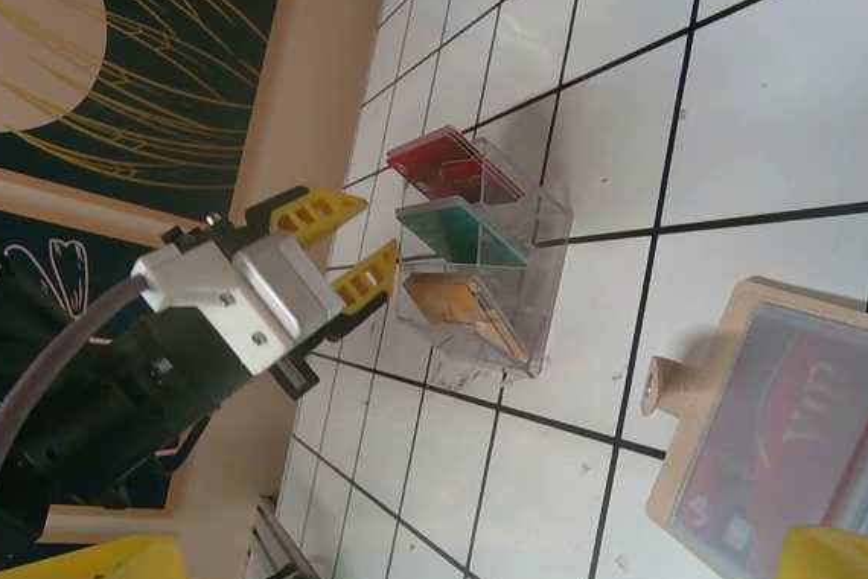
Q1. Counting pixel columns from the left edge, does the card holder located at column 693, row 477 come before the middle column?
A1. no

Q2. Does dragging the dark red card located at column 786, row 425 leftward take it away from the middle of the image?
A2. no

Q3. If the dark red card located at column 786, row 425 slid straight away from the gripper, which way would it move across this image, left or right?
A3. right

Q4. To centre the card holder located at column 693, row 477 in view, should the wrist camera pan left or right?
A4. right

